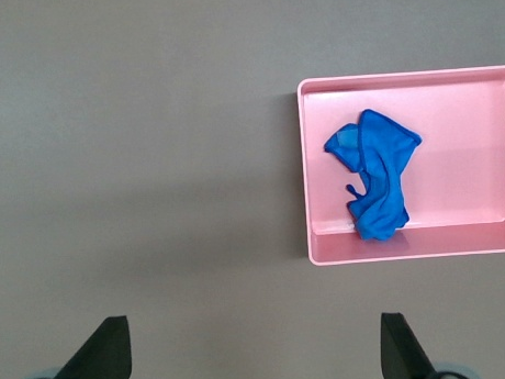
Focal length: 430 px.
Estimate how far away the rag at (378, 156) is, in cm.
62.9
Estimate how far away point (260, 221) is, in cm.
65.3
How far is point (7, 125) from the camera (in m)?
0.638
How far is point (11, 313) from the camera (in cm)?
67.9
